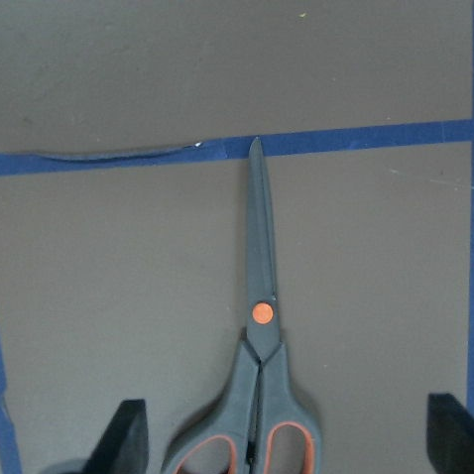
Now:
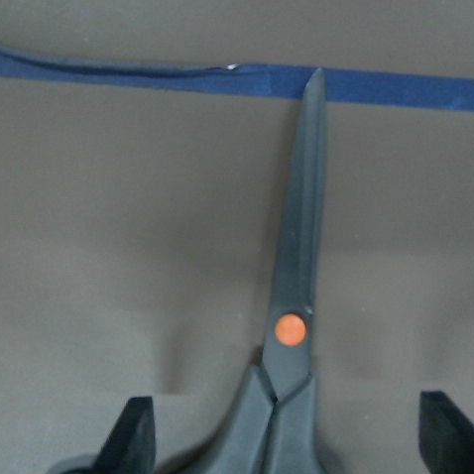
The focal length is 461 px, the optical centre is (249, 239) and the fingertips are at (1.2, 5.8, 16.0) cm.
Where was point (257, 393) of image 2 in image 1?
[246, 359]
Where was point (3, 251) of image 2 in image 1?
[61, 287]
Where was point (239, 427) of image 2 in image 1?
[237, 383]
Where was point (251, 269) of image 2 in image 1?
[230, 276]
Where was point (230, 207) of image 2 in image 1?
[210, 237]
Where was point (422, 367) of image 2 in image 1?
[359, 326]
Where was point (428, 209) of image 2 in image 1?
[345, 217]
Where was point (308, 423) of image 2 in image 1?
[284, 374]
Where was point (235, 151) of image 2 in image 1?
[208, 199]
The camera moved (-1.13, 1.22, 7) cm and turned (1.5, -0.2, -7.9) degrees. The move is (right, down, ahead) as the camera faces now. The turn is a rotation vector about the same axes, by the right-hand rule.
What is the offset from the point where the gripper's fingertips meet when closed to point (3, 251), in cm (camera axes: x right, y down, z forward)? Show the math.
Same point in image 1: (61, 287)
Lens distortion: small
With the camera's turn undone = (61, 287) rotated by (-1.5, 0.2, 7.9) degrees = (57, 273)
Parallax in x = 57 - 3 = 54 px
Pixels from centre = 57 - 249 = -192 px
Depth = (focal length * move right - pixels from centre * move ahead) / parallax = (461 * (-1.13) - (-192) * 7) / 54 = (-520.93 - (-1344)) / 54 = 823.07 / 54 = 15.2 cm
Right of the camera = (x - centre x) * depth / focal length = (3 - 249) * 15.2 / 461 = -8.1 cm
Down from the camera = (y - centre y) * depth / focal length = (251 - 239) * 15.2 / 461 = 0.4 cm
Offset = (right, down, depth) - fingertips = (-8.1, 0.4, 15.2) - (1.2, 5.8, 16.0) = (-9.3, -5.4, -0.8) cm
If I closed now, would that point be between the fingertips? no
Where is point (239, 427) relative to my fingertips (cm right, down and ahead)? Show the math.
Same point in image 1: (237, 383)
Lens distortion: small
With the camera's turn undone = (237, 383) rotated by (-1.5, 0.2, 7.9) degrees = (218, 393)
Parallax in y = 393 - 427 = -34 px
Pixels from centre = 393 - 239 = 154 px
Depth = (focal length * move down - pixels from centre * move ahead) / parallax = (461 * 1.22 - 154 * 7) / (-34) = (562.42 - 1078) / (-34) = -515.58 / (-34) = 15.2 cm
Right of the camera = (x - centre x) * depth / focal length = (239 - 249) * 15.2 / 461 = -0.3 cm
Down from the camera = (y - centre y) * depth / focal length = (427 - 239) * 15.2 / 461 = 6.2 cm
Offset = (right, down, depth) - fingertips = (-0.3, 6.2, 15.2) - (1.2, 5.8, 16.0) = (-1.5, 0.4, -0.8) cm
If I closed now, would that point be between the fingertips? yes
